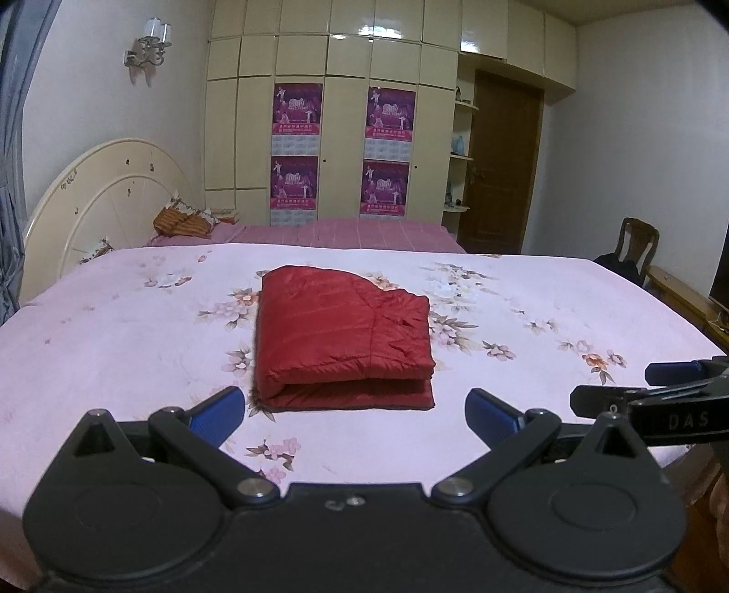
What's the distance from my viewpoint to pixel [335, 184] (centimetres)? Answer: 269.5
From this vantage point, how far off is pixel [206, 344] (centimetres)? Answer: 49.7
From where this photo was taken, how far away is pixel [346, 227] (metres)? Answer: 2.220
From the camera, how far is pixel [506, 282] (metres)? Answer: 0.839
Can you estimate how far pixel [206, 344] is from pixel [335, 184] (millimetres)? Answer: 2463
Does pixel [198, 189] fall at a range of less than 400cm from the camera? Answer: yep
